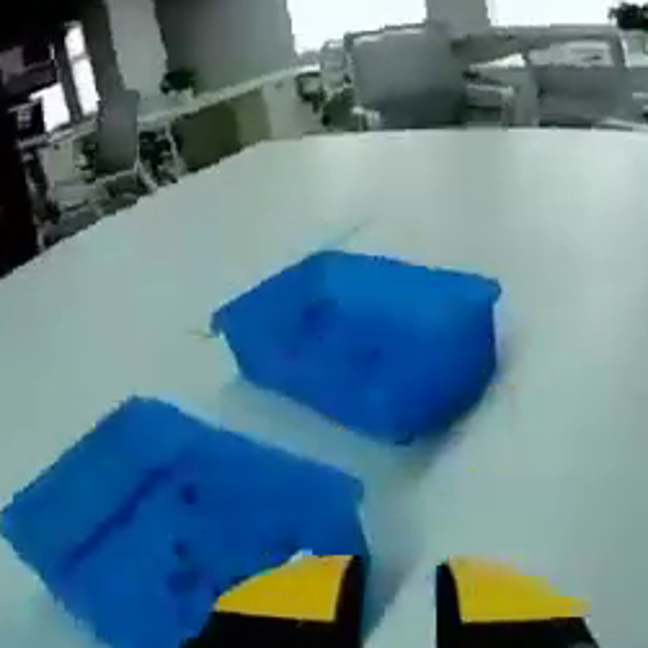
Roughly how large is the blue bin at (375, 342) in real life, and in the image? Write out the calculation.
Physical size ~ 19.2 cm
Edge pixels: (216, 316), (494, 370)
Size in the image = sqrt((494 - 216)**2 + (370 - 316)**2) = 283 px
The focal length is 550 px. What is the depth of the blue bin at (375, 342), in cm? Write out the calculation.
Distance from the camera = focal length * physical size / size in the image = 550 * 19.2 / 283 = 37.3 cm
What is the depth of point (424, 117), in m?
2.080
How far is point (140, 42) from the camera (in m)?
5.133
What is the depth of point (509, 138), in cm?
90.2
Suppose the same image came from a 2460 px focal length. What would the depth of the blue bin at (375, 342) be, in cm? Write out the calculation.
Distance from the camera = focal length * physical size / size in the image = 2460 * 19.2 / 283 = 166.9 cm
